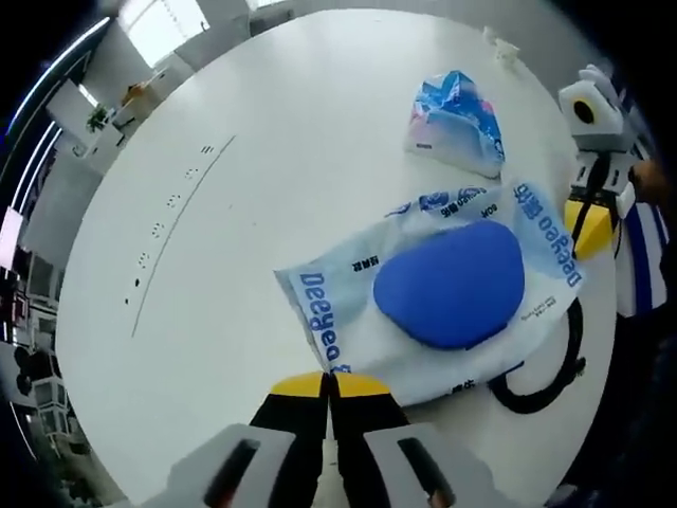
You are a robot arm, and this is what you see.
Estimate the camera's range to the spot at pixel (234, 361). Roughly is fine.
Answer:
6 inches.
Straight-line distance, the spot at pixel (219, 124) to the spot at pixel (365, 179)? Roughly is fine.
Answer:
10 inches.
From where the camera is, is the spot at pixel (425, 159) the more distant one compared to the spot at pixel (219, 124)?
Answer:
No.
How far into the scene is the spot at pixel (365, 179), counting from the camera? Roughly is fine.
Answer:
7 inches.
